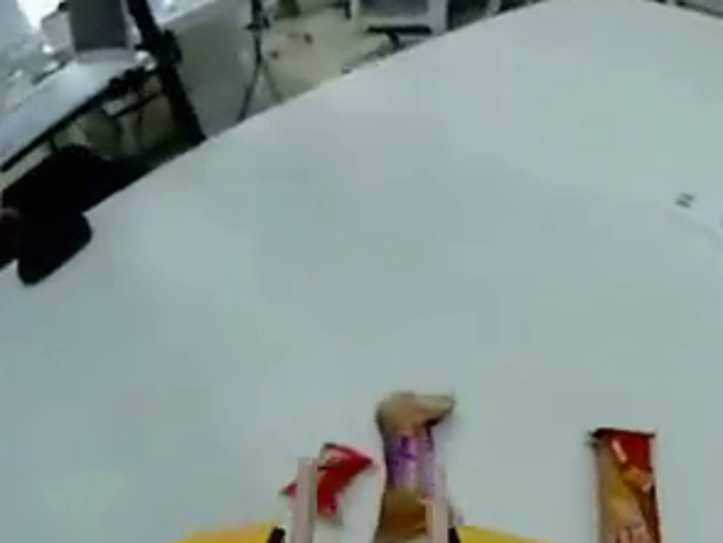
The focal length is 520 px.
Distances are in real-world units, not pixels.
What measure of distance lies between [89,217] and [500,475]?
0.500m

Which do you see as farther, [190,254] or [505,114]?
[505,114]

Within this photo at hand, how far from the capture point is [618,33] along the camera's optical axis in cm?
77.7

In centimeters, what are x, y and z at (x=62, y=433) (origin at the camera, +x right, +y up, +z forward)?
(-21.1, -11.3, 31.4)

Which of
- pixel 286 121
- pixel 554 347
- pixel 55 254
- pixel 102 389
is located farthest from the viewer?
pixel 286 121

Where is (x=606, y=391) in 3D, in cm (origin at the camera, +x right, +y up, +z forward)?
(14.7, -7.1, 28.4)

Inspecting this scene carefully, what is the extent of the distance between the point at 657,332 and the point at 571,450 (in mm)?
112

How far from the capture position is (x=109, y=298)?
418mm

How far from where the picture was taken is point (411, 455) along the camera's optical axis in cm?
26.4

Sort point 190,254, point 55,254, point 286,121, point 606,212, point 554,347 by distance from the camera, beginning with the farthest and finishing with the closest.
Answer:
point 286,121 > point 55,254 > point 190,254 > point 606,212 > point 554,347

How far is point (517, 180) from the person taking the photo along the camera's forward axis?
458mm

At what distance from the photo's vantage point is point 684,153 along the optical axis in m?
0.466

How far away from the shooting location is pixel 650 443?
248mm

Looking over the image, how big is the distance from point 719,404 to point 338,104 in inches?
21.28

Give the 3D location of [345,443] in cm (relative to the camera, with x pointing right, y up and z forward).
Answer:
(-0.9, -9.8, 28.6)

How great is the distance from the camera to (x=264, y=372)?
334mm

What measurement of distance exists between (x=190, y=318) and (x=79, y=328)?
0.108 meters

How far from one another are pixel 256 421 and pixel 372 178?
270 mm

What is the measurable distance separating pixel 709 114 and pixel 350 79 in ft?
1.597

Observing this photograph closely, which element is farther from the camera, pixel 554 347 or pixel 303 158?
pixel 303 158

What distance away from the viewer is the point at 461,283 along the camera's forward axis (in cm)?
37.0

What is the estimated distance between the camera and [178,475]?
28.2 cm

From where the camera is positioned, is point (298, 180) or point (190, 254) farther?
point (298, 180)
